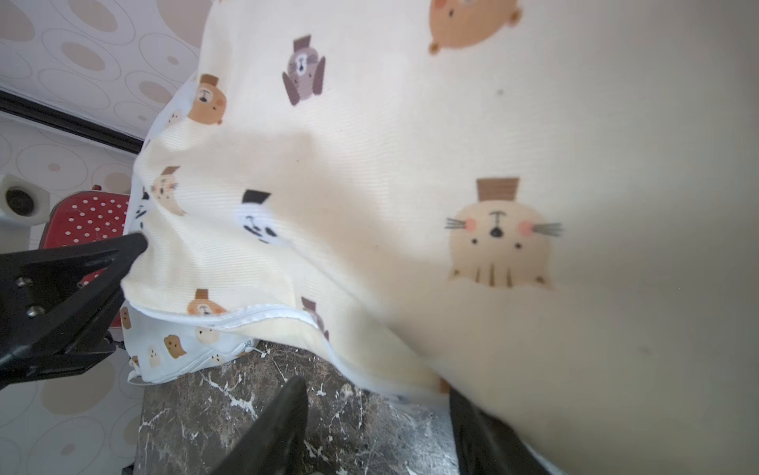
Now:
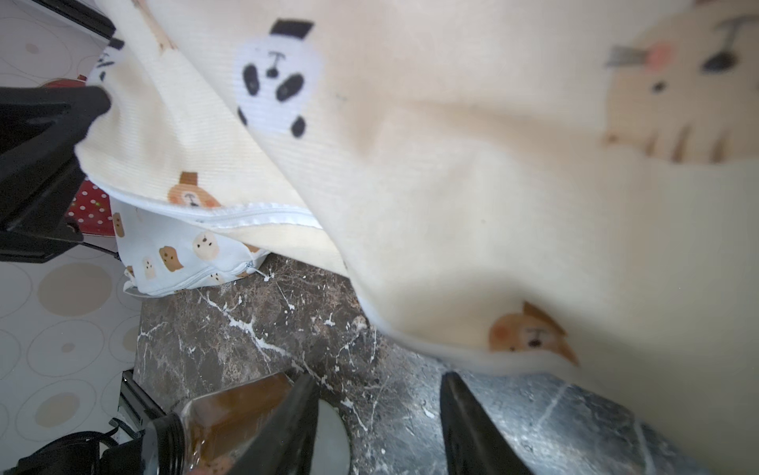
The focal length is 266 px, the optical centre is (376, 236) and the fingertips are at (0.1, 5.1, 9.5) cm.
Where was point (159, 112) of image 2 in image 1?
[180, 247]
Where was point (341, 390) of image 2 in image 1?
[335, 460]
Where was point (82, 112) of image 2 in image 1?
[128, 255]
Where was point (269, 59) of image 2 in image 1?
[246, 220]
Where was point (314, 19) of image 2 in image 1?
[271, 191]
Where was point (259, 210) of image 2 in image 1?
[256, 310]
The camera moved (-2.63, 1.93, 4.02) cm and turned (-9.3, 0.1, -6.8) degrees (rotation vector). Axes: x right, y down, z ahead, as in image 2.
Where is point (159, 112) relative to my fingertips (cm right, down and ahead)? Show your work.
Match in image 1: (180, 247)
Lens distortion: small, but non-square pixels can throw off triangulation
Depth by eye: about 13.8 cm
Right of the camera: about -11.3 cm
Down from the camera: about -6.0 cm
From the fingertips = (right, down, depth) - fingertips = (-11.3, -6.0, 13.8) - (0.1, 5.1, 9.5) = (-11.4, -11.1, 4.3) cm
Would closing now pinch that exact spot? no
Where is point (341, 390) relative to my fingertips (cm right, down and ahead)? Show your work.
Match in image 1: (335, 460)
Lens distortion: small, but non-square pixels can throw off triangulation
Depth by eye: about 22.2 cm
Right of the camera: about -2.9 cm
Down from the camera: about 12.0 cm
From the fingertips = (right, down, depth) - fingertips = (-2.9, 12.0, 22.2) - (0.1, 5.1, 9.5) = (-3.0, 6.9, 12.7) cm
Would closing now pinch that exact spot? no
